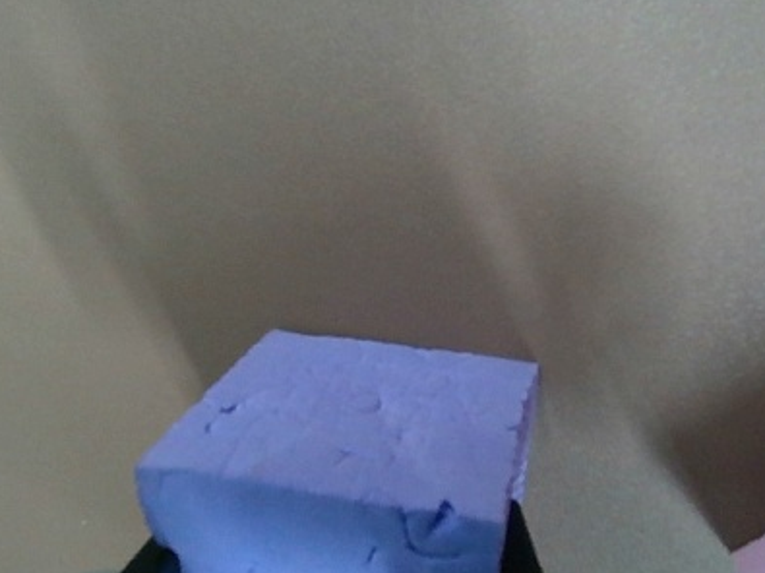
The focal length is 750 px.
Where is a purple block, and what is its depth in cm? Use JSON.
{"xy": [336, 484], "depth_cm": 12.0}
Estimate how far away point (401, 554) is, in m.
0.117
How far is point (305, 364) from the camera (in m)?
0.160
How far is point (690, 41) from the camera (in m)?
0.135
